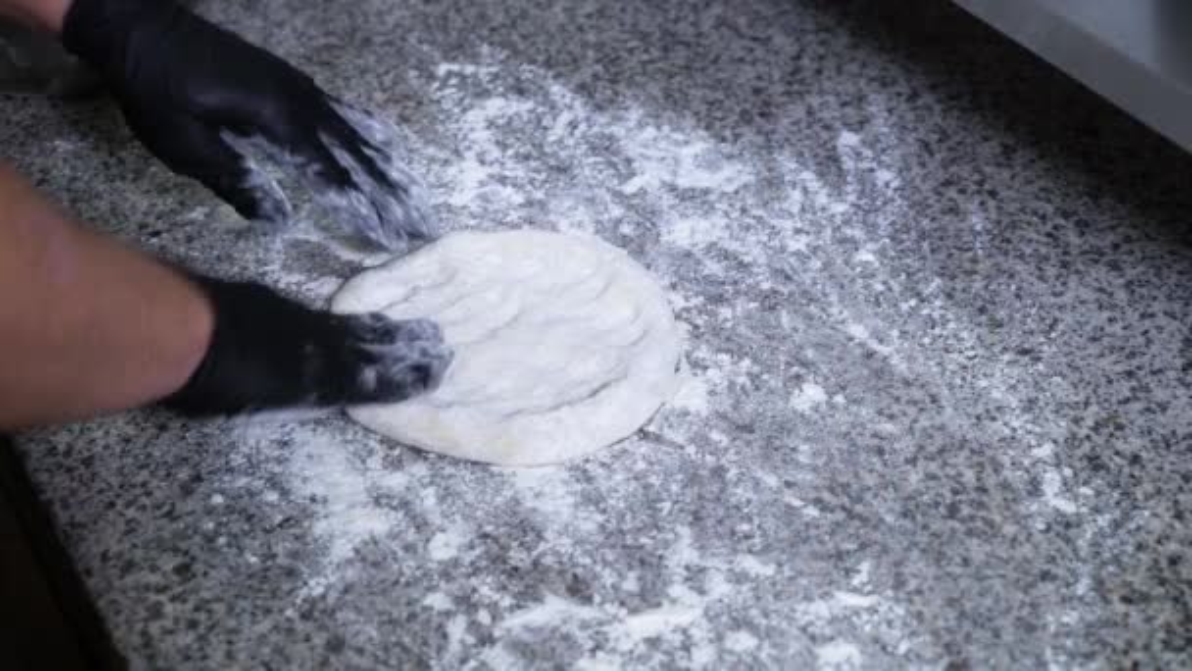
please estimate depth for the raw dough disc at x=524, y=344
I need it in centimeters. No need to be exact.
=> approximately 134 cm
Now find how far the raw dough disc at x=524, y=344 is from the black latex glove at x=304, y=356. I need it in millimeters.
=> approximately 157 mm
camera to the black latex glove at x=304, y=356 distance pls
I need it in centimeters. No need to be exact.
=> approximately 127 cm
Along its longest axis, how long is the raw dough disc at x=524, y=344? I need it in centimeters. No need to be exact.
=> approximately 24 cm
